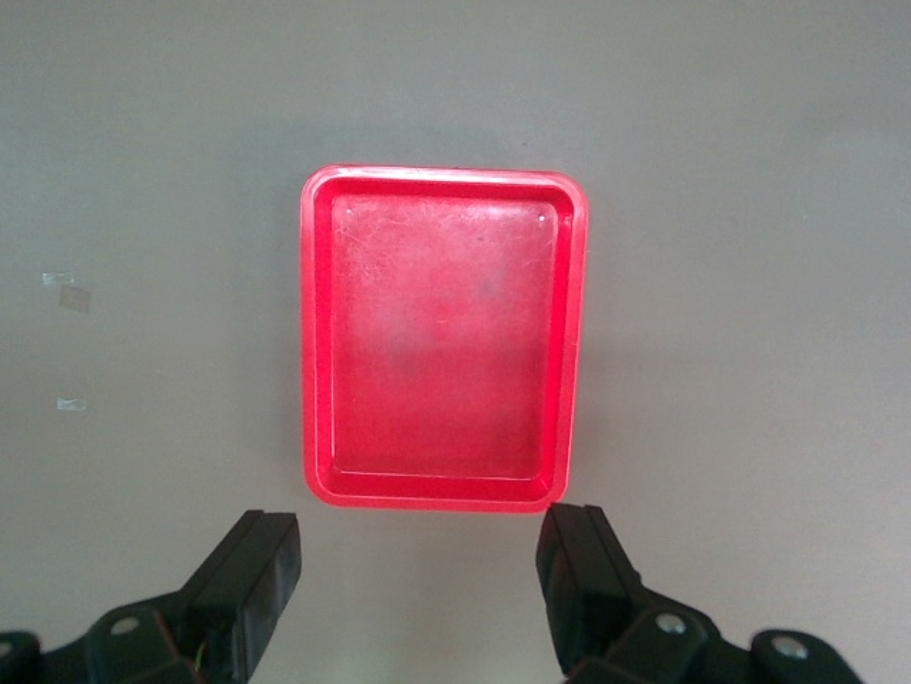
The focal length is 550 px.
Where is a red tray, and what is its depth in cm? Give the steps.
Pixel: (441, 274)
Edge pixels: (434, 507), (445, 170)
Apparent size = √((445 - 434)² + (507 - 170)²) = 337 px
True size ≈ 33.0 cm
Distance from the camera = focal length × true size / apparent size = 550 × 33.0 / 337 = 53.9 cm
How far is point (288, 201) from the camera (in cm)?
53.4
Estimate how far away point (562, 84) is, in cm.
51.2
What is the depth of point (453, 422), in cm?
57.0
